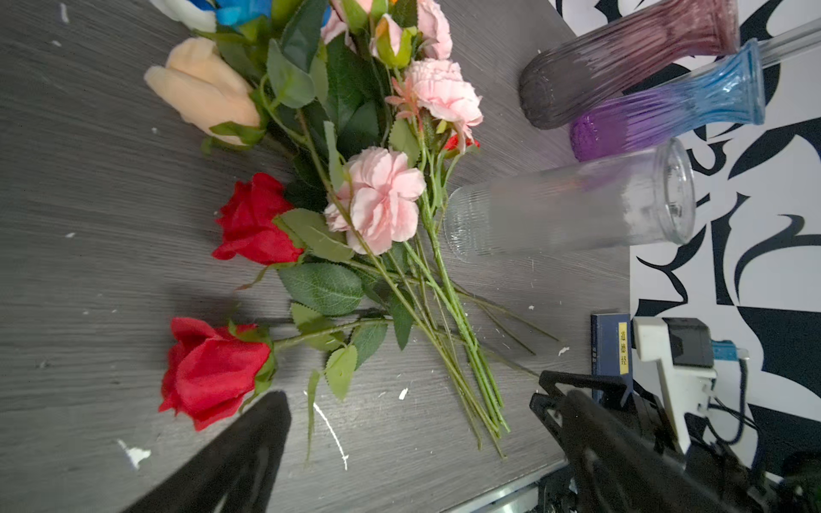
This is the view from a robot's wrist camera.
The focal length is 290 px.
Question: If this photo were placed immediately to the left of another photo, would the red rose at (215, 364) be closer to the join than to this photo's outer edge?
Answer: No.

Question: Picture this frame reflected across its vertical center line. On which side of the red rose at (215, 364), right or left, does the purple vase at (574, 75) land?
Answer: Left.

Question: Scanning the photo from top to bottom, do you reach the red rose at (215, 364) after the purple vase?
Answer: Yes.

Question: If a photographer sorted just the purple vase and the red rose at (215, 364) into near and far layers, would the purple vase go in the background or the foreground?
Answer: The background.

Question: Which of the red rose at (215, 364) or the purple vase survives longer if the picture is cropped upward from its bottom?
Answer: The purple vase.

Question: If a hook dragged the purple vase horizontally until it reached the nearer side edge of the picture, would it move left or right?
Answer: Right.

